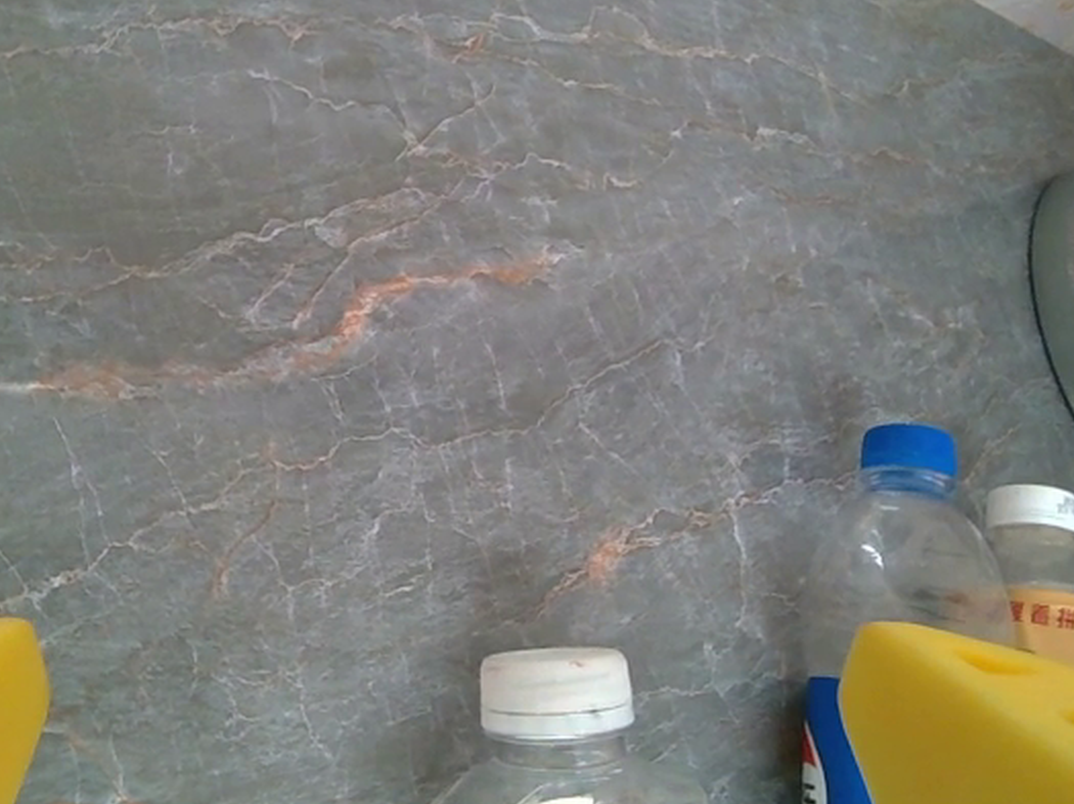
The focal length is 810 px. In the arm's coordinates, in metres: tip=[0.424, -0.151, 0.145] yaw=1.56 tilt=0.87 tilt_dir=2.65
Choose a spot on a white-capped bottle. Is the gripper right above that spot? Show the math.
White-capped bottle: pixel (555, 729)
Going straight down, the gripper lands at: (202, 629)
Error right in the picture ~ 0.079 m
Error up in the picture ~ -0.024 m
Picture right, in the arm's axes = (cos(yaw), sin(yaw)) = (cos(1.56), sin(1.56)) = (0.011, 1.000)
Picture up, in the arm's axes = (-sin(yaw), cos(yaw)) = (-1.000, 0.011)
Move = error right * picture right + error up * picture up = 0.079 * (0.011, 1.000) + (-0.024) * (-1.000, 0.011) = (0.025, 0.079) m
New position = tip + move = (0.424, -0.151) + (0.025, 0.079) = (0.449, -0.072) m
Length of the move = sqrt(0.025**2 + 0.079**2) = 0.083 m
Lined up (within 0.02 m)? 0.083 >= 0.02, so no
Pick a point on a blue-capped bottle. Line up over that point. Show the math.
Blue-capped bottle: pixel (901, 524)
Going straight down, the gripper lands at: (202, 629)
Error right in the picture ~ 0.220 m
Error up in the picture ~ 0.029 m
Picture right, in the arm's axes = (cos(yaw), sin(yaw)) = (cos(1.56), sin(1.56)) = (0.011, 1.000)
Picture up, in the arm's axes = (-sin(yaw), cos(yaw)) = (-1.000, 0.011)
Move = error right * picture right + error up * picture up = 0.220 * (0.011, 1.000) + 0.029 * (-1.000, 0.011) = (-0.027, 0.220) m
New position = tip + move = (0.424, -0.151) + (-0.027, 0.220) = (0.397, 0.069) m
Length of the move = sqrt((-0.027)**2 + 0.220**2) = 0.222 m
Lined up to begin with (within 0.02 m)? 0.222 >= 0.02, so no
